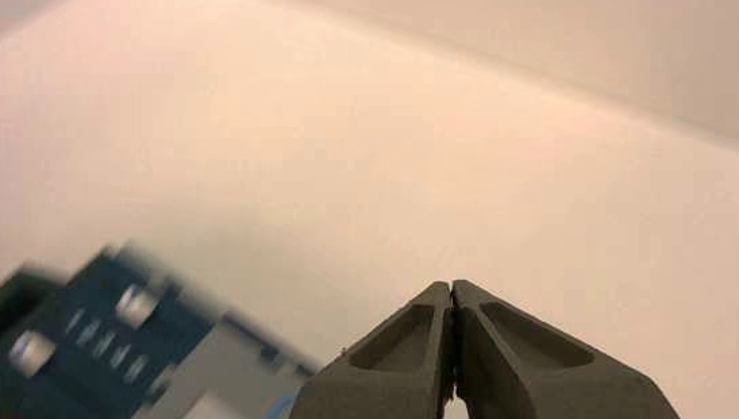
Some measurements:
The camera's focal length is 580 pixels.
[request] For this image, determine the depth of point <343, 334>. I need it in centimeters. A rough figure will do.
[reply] 46
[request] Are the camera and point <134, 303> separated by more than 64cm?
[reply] no
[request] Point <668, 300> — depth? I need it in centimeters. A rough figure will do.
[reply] 45
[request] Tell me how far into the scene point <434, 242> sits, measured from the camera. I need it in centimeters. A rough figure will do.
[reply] 50
